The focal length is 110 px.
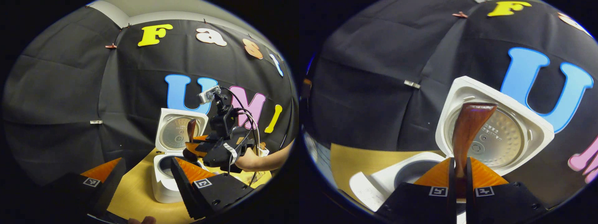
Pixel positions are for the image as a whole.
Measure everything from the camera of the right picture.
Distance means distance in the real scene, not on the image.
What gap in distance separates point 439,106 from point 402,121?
0.876 ft

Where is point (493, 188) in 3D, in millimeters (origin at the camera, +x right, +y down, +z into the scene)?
(33, 68, 58)

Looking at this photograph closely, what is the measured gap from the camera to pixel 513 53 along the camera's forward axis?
300 mm

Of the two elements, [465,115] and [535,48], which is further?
[535,48]

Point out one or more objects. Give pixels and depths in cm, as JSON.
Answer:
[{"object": "brown wooden spoon", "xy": [471, 122], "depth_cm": 8.9}]

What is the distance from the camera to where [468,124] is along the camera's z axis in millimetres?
91

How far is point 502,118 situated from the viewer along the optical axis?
17.8 cm

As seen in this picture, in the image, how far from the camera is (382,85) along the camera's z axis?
496 mm

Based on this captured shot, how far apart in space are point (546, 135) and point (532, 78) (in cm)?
24.2

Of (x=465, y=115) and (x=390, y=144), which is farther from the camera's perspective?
(x=390, y=144)

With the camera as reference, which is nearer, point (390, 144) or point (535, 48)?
point (535, 48)

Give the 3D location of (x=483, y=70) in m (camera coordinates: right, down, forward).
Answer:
(0.153, -0.211, 0.430)

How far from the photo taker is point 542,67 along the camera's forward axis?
0.222 metres

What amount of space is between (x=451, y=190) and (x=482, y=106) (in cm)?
8.5

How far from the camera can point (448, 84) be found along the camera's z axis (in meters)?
0.600

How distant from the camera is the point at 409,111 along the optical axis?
0.633 metres

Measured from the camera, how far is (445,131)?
251mm

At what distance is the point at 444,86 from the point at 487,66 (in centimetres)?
28.1
